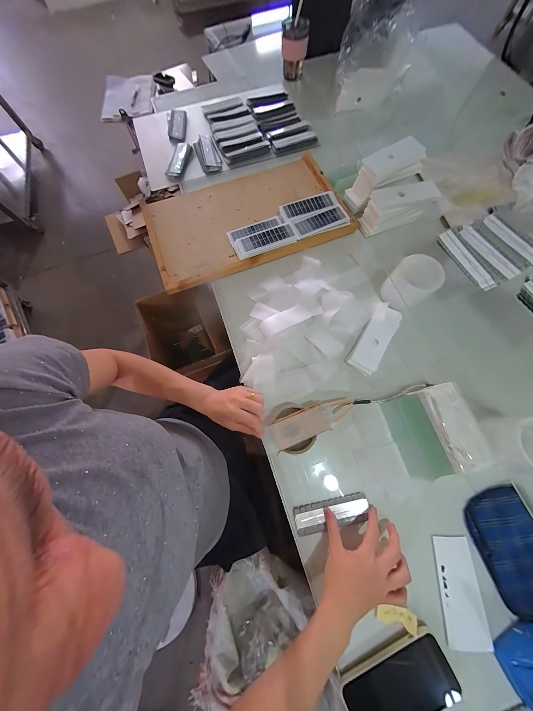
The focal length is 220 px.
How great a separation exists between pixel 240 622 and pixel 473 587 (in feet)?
2.346

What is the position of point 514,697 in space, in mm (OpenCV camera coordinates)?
(363, 501, 330)

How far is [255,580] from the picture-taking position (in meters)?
0.733

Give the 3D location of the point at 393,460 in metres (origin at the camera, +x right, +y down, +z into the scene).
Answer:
(0.240, 0.198, 0.425)

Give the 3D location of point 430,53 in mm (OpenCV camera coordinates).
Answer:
(581, -1070, 796)

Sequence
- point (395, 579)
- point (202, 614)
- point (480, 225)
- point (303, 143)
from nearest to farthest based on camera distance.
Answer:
point (395, 579) < point (480, 225) < point (303, 143) < point (202, 614)

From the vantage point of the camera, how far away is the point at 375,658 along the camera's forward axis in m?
0.339

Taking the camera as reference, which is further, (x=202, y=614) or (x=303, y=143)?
(x=202, y=614)

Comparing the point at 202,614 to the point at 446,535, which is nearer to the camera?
the point at 446,535

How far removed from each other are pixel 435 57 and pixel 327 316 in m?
1.150

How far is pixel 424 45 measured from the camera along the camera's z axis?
790 millimetres

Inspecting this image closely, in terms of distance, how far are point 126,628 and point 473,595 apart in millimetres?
508

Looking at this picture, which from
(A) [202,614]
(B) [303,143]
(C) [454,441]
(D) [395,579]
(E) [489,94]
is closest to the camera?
(D) [395,579]

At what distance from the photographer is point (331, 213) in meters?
0.581

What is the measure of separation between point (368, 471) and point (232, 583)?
694 millimetres

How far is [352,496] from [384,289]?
1.436 feet

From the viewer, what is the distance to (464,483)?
1.332 ft

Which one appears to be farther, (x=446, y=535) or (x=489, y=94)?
(x=489, y=94)

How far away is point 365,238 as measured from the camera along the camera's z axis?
0.594 metres

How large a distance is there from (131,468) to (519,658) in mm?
604

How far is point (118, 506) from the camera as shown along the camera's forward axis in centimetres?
21.7

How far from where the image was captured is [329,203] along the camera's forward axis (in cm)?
58.4

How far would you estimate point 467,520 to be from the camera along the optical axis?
39.1cm
